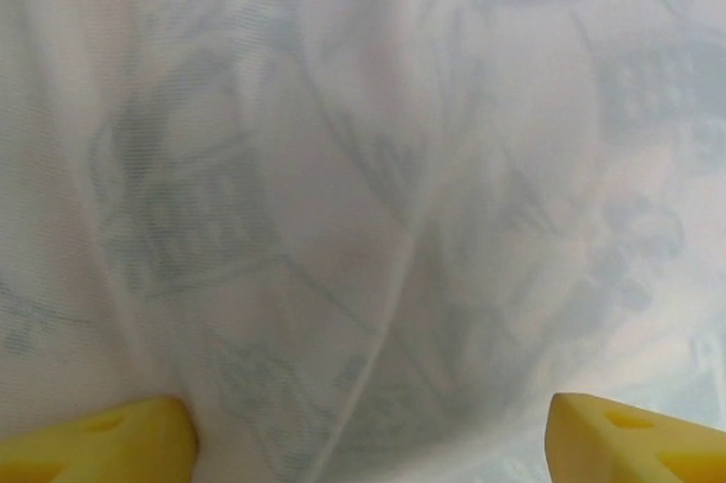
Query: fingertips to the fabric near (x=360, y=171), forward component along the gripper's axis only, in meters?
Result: roughly 0.011 m
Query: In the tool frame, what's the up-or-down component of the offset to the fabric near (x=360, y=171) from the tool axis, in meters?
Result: 0.042 m up
